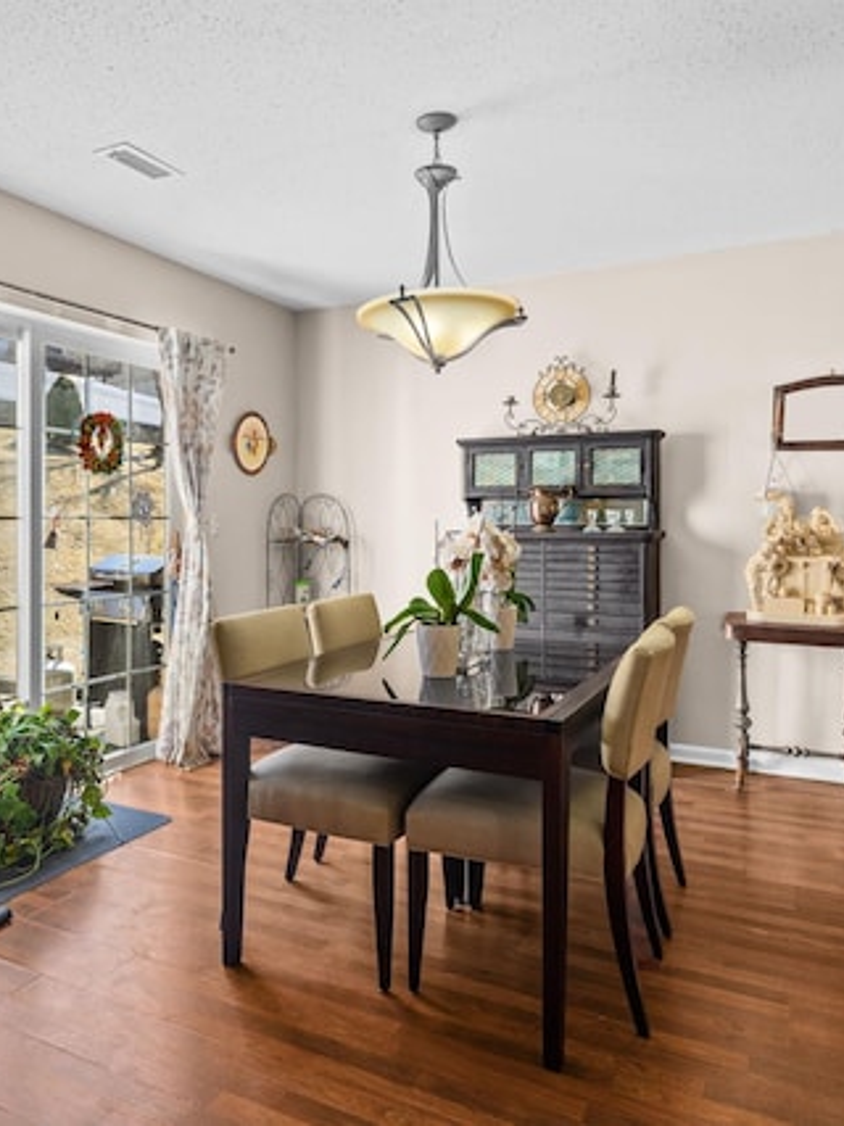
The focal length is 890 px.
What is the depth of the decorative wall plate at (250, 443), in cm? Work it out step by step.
Endpoints: (251, 410), (251, 476)
Real size ~ 37.8 cm
Size in the image = 476 - 410 = 66 px
Depth = focal length * real size / size in the image = 890 * 37.8 / 66 = 509.7 cm
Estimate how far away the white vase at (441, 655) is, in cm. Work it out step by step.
Endpoints: (438, 624), (438, 679)
Real size ~ 15.7 cm
Size in the image = 679 - 624 = 55 px
Depth = focal length * real size / size in the image = 890 * 15.7 / 55 = 254.1 cm
